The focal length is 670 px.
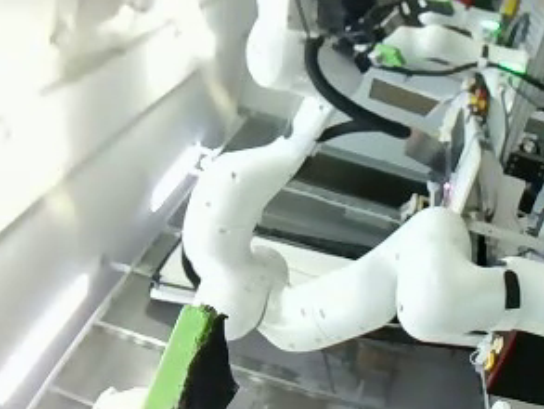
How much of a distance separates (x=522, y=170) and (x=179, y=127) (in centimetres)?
248.7

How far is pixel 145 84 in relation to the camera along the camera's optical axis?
3.799m

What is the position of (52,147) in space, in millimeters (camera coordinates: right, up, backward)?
(-1045, 252, -3108)

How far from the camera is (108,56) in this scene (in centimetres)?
335.3

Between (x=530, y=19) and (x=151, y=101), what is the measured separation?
2.297 metres

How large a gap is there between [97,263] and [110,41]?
3.969ft

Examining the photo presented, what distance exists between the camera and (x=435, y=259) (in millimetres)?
944

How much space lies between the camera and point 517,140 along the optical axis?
2252mm

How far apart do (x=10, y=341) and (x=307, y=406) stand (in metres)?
1.628

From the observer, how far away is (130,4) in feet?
11.196

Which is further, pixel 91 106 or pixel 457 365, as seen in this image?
pixel 457 365

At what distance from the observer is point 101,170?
355.8 centimetres

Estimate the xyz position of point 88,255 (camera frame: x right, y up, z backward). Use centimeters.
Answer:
(-100.3, -28.2, -360.6)

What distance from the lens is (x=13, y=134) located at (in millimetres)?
2806

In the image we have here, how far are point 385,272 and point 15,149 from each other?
2287 mm

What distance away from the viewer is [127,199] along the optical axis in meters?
3.910

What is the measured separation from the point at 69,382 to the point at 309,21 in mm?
2967

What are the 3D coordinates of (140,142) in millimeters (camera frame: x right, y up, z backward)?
(-773, 351, -3902)

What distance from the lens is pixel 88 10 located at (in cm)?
306.9
